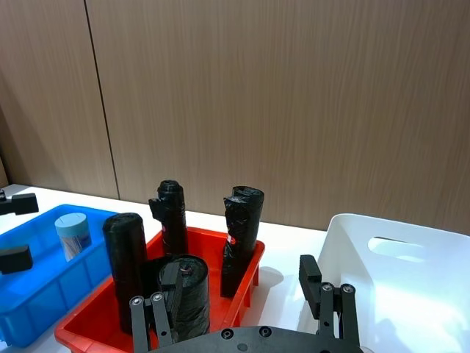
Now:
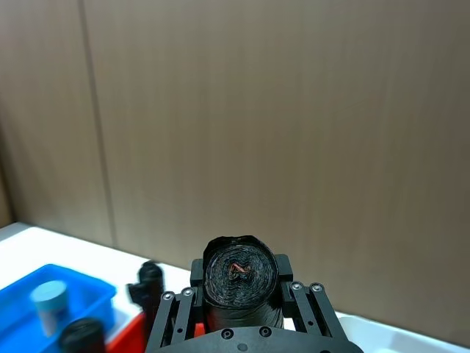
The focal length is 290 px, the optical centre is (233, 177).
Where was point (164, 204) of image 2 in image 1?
[168, 149]
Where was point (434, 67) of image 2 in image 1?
out of view
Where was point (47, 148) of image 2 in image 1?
[46, 103]
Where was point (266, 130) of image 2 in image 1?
[264, 68]
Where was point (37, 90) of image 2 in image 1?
[34, 43]
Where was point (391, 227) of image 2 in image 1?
[376, 150]
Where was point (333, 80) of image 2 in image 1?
[325, 16]
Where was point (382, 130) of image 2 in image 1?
[368, 61]
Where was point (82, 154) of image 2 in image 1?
[83, 106]
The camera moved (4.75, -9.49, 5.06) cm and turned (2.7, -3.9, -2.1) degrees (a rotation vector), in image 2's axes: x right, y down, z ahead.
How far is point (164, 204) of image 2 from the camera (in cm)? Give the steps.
Same point in image 1: (168, 149)
Lens distortion: small
Without the rotation = (168, 149) rotated by (-2.7, 3.9, 2.1) degrees = (189, 161)
Shift in y = 161 - 204 = -43 px
Pixels from centre = 161 - 177 = -16 px
Depth = (focal length * move down - pixels from centre * move ahead) / shift = (290 * (-9.49) - (-16) * 5.06) / (-43) = (-2752.1 - (-80.96)) / (-43) = -2671.14 / (-43) = 62.1 cm
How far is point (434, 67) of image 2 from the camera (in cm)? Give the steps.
Same point in image 1: out of view, so can't triangulate
Depth by eye ~ 38.0 cm
